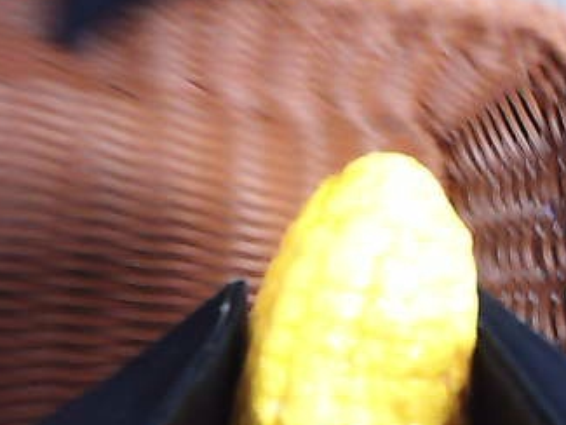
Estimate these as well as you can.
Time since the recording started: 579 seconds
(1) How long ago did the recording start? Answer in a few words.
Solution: 579 seconds ago
(2) Any idea how far point column 58, row 218 is from the yellow corn cob at column 363, row 354, in centimetres?
Solution: 19.1
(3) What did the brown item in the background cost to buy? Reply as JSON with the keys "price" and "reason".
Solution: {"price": null, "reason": "The photo can't show what it cost"}
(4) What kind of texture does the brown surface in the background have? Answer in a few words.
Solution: A woven, wicker-like texture
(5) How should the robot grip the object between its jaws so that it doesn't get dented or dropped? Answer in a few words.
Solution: Gently but firmly, by its sides
